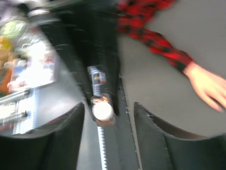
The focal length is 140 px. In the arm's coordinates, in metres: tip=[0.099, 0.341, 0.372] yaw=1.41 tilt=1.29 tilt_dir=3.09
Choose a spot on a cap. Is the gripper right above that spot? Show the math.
Cap: pixel (102, 111)
Going straight down, the gripper lands at: (113, 107)
Offset right in the image ≈ 0.006 m, ignoring height (the point only appears left of the landing spot because of the viewpoint)
Offset up in the image ≈ -0.014 m
Image right, in the arm's axes = (cos(yaw), sin(yaw)) = (cos(1.41), sin(1.41)) = (0.160, 0.987)
Image up, in the arm's axes = (-sin(yaw), cos(yaw)) = (-0.987, 0.160)
Move = offset right × image right + offset up × image up = 0.006 × (0.160, 0.987) + (-0.014) × (-0.987, 0.160) = (0.015, 0.004) m
Target = tip + move = (0.099, 0.341) + (0.015, 0.004) = (0.114, 0.345) m
Length of the move = √(0.015² + 0.004²) = 0.016 m
Lined up (within 0.02 m)? 0.016 < 0.02, so yes
